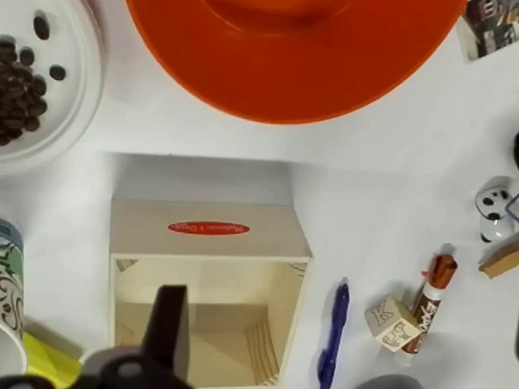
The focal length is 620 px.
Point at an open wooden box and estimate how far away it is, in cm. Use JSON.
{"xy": [210, 231], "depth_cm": 40.9}
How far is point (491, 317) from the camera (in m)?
0.550
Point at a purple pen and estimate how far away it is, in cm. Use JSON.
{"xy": [334, 336], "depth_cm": 52.7}
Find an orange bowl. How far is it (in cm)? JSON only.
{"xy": [296, 73], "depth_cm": 34.4}
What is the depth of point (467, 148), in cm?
43.2
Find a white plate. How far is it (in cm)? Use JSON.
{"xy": [65, 116], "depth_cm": 37.3}
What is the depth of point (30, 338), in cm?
47.8
